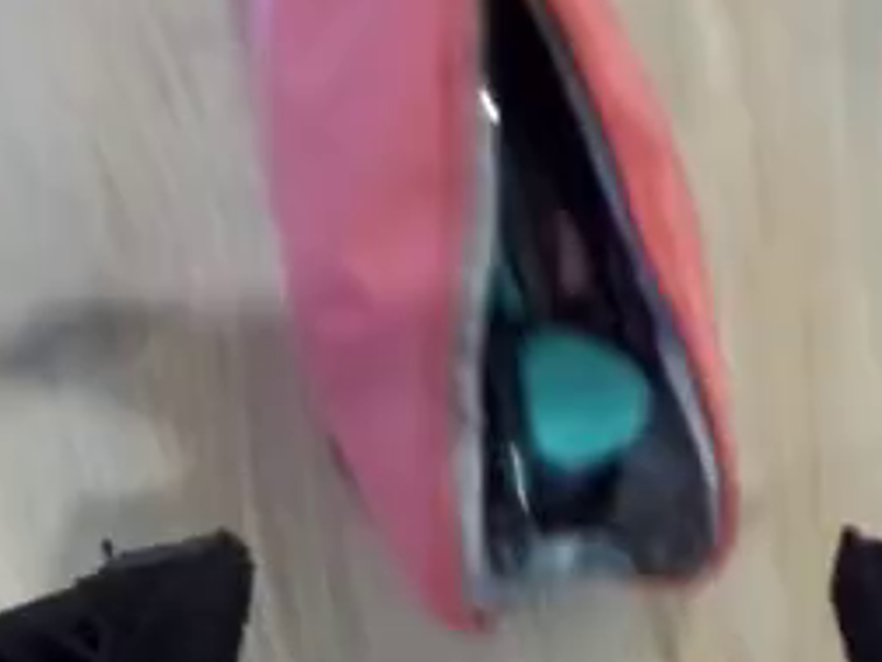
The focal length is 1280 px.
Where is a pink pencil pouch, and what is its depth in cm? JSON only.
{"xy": [554, 243], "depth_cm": 36.0}
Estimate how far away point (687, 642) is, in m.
0.423
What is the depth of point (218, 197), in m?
0.362
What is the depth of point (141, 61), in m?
0.351
